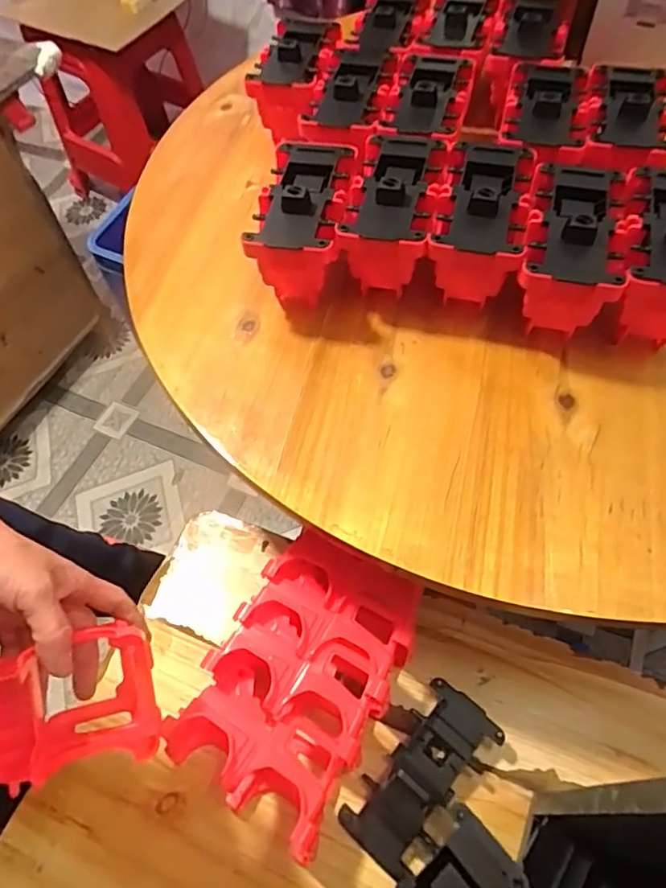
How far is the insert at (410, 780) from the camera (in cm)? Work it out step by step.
Endpoints: (466, 694), (358, 846)
Physical span ≈ 15.9 cm
Span in pixels = √((466 - 358)² + (846 - 694)²) = 186 px
Focal length ≈ 580 px
Depth = focal length · physical span / span in pixels = 580 · 15.9 / 186 = 49.6 cm
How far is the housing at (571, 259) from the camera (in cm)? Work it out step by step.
Endpoints: (587, 168), (563, 333)
Physical span ≈ 15.2 cm
Span in pixels = √((587 - 563)² + (333 - 168)²) = 167 px
Depth = focal length · physical span / span in pixels = 580 · 15.2 / 167 = 52.8 cm
